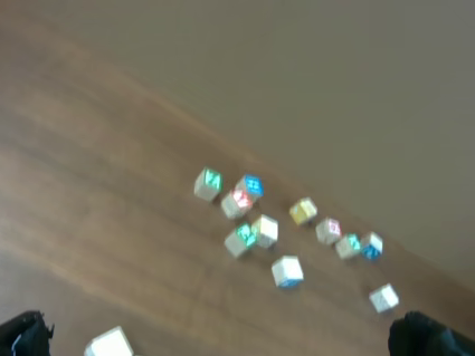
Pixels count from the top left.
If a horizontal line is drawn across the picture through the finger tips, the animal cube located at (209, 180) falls above it.
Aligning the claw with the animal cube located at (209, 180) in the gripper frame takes 2.4 cm to the left and 13.0 cm down.
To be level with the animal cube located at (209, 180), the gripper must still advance 41.4 cm.
